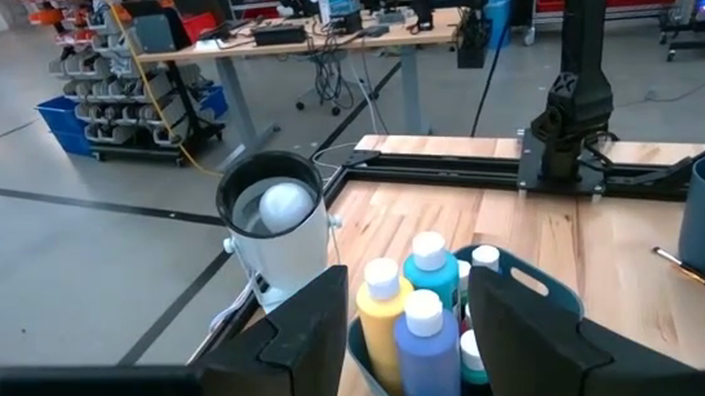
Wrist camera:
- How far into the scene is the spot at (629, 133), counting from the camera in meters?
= 2.45
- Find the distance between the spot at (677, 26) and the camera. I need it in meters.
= 3.32
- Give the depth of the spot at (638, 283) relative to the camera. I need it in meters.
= 0.48
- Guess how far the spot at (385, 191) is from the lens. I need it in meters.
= 0.74
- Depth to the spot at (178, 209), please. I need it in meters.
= 2.53
